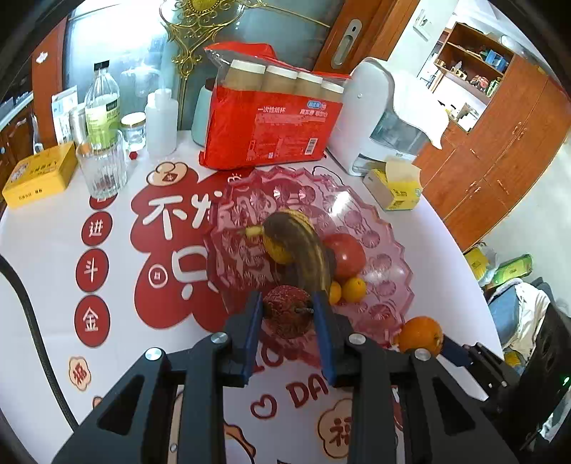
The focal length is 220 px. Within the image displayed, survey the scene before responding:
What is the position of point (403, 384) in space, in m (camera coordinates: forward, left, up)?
(0.061, -0.045, -0.054)

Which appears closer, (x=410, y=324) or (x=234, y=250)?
(x=410, y=324)

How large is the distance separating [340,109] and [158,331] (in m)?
0.499

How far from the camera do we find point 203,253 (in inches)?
10.69

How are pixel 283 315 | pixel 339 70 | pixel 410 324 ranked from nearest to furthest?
pixel 283 315 → pixel 410 324 → pixel 339 70

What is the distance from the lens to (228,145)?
33.0 cm

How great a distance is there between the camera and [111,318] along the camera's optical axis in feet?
0.593

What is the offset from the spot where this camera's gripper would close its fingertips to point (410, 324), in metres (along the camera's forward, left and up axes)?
(0.023, -0.106, -0.034)

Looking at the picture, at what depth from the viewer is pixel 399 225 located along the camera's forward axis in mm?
460

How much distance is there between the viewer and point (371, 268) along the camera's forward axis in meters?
0.307

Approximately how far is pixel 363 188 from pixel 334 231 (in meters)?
0.222

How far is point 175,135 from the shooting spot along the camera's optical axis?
34.9 cm

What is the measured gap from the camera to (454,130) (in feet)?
4.136

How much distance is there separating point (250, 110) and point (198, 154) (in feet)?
0.493

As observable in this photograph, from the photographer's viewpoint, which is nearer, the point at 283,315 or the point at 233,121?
the point at 283,315

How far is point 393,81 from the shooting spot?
0.965ft

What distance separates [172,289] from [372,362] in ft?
0.765

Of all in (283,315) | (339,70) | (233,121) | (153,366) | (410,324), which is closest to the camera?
(153,366)

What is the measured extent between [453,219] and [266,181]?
1.895 m

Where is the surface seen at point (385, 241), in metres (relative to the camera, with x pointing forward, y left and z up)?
(0.314, -0.156, 0.001)

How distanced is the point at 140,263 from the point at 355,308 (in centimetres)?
28.2

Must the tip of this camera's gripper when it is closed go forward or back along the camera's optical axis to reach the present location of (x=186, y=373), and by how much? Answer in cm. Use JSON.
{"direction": "back", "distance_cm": 7.4}

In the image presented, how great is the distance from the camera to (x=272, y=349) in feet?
0.751

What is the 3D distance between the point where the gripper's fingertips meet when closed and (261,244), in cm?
16.9

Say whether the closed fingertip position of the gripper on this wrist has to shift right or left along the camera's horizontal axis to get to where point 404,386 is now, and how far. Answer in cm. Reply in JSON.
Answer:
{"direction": "right", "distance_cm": 4.5}

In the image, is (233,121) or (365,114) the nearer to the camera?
(233,121)

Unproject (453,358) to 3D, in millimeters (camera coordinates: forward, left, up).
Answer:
(135, -156, -107)
